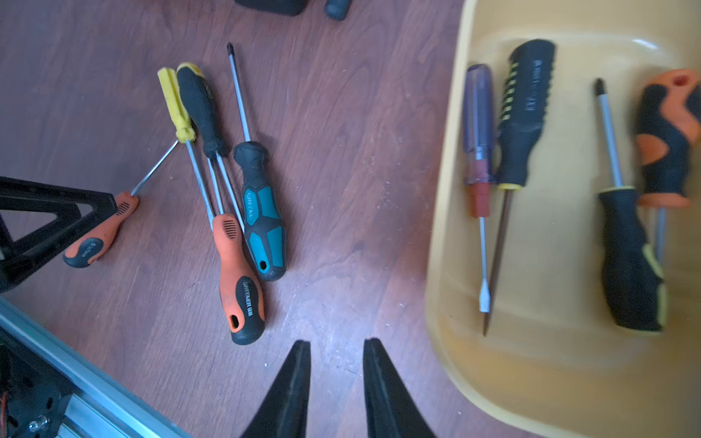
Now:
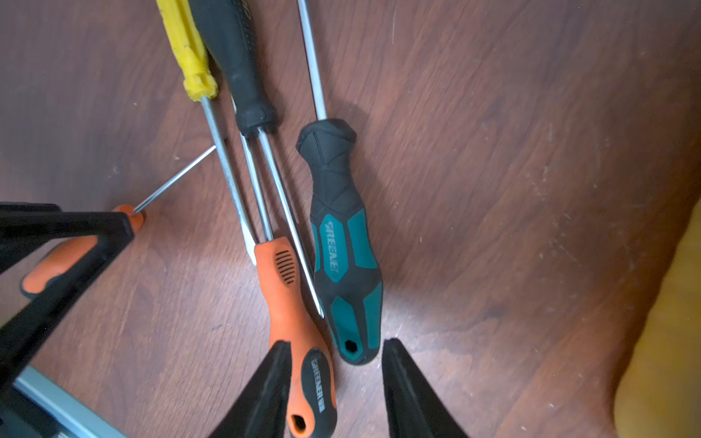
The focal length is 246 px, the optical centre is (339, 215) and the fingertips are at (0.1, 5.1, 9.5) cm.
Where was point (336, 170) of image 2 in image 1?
[253, 167]
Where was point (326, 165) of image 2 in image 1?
[248, 165]
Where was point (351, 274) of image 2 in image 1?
[259, 220]
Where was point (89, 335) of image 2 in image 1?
[105, 307]
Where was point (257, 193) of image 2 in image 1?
[216, 191]
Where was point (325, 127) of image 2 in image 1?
[246, 145]
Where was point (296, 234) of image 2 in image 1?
[239, 211]
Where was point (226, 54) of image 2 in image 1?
[198, 115]
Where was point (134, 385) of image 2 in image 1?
[133, 341]
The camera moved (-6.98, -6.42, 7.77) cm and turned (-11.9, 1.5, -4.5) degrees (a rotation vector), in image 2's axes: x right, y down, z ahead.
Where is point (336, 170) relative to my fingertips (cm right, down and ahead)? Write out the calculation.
In image 1: (253, 167)
Lens distortion: small
With the camera's turn undone = (253, 167) rotated by (11.9, -1.5, 4.5) degrees = (246, 102)
Shift in x = 246 - 336 = -90 px
Pixels from centre = 246 - 339 = -93 px
Depth = (focal length × move right - pixels from centre × move ahead) / shift = (246 × (-6.98) - (-93) × 7.77) / (-90) = (-1717.08 - (-722.61)) / (-90) = -994.47 / (-90) = 11.0 cm
Right of the camera = (x - centre x) × depth / focal length = (336 - 339) × 11.0 / 246 = -0.1 cm
Down from the camera = (y - centre y) × depth / focal length = (170 - 215) × 11.0 / 246 = -2.0 cm
From the fingertips = (right, down, depth) - fingertips = (-0.1, -2.0, 11.0) - (0.1, 5.1, 9.5) = (-0.2, -7.1, 1.5) cm
Between the fingers? no
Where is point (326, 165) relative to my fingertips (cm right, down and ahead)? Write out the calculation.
In image 1: (248, 165)
Lens distortion: small
With the camera's turn undone = (248, 165) rotated by (11.9, -1.5, 4.5) degrees = (240, 100)
Shift in x = 240 - 326 = -86 px
Pixels from centre = 240 - 339 = -99 px
Depth = (focal length × move right - pixels from centre × move ahead) / shift = (246 × (-6.98) - (-99) × 7.77) / (-86) = (-1717.08 - (-769.23)) / (-86) = -947.85 / (-86) = 11.0 cm
Right of the camera ≈ -0.6 cm
Down from the camera ≈ -2.1 cm
From the fingertips = (right, down, depth) - fingertips = (-0.6, -2.1, 11.0) - (0.1, 5.1, 9.5) = (-0.7, -7.2, 1.5) cm
Between the fingers? no
